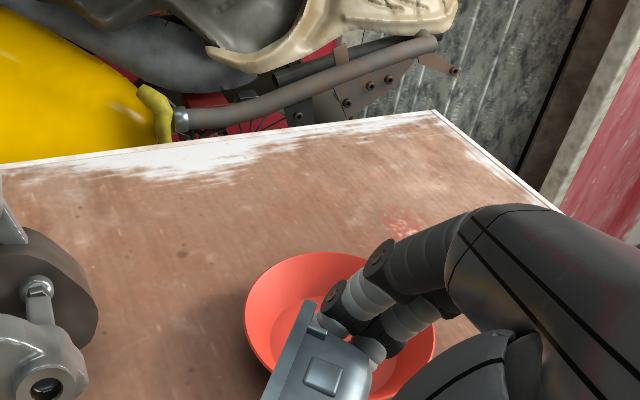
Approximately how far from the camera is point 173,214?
35.7 centimetres

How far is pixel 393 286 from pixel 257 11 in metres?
0.603

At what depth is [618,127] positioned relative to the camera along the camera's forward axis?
3.288ft

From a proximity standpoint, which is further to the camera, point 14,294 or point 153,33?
point 153,33

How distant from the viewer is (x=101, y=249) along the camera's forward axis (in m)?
0.323

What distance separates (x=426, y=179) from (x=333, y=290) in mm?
282

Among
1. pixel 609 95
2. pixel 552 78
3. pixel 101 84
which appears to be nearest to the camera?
pixel 101 84

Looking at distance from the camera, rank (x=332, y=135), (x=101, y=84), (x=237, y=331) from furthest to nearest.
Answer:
1. (x=101, y=84)
2. (x=332, y=135)
3. (x=237, y=331)

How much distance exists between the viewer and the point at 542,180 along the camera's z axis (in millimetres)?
1505

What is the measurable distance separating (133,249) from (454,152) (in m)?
0.275

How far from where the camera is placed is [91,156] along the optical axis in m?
0.393

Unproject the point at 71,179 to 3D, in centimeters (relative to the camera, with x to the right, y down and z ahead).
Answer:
(-16.4, -1.4, 37.0)

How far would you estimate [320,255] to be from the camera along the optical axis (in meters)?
0.315

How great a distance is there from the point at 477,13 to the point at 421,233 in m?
1.312

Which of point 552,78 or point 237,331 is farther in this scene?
point 552,78

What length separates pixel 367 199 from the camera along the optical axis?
1.314 ft

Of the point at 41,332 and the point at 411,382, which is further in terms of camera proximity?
the point at 41,332

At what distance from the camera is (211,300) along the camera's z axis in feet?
0.999

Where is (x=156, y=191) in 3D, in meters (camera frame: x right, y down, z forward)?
(-0.109, -0.006, 0.373)

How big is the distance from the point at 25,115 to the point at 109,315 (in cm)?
38.8

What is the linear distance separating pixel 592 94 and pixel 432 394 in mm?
986

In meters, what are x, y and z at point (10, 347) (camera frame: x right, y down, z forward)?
(-0.094, 0.045, 0.170)

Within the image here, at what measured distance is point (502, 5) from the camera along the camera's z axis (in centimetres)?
130.1
